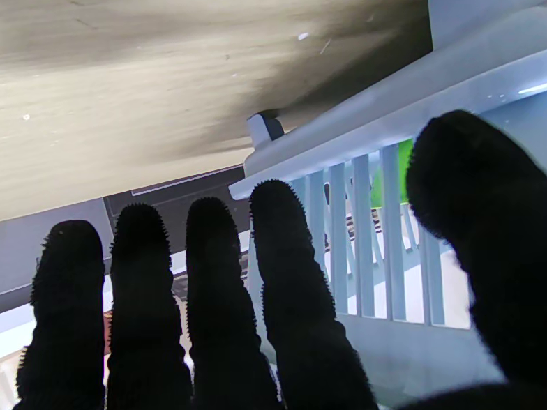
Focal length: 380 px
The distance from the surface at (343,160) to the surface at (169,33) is twelve centimetres.
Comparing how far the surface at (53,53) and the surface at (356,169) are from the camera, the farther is the surface at (356,169).
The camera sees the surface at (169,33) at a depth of sixteen centimetres.
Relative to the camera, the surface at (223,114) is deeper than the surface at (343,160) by eight centimetres.
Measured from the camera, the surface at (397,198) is twenty-one centimetres away.
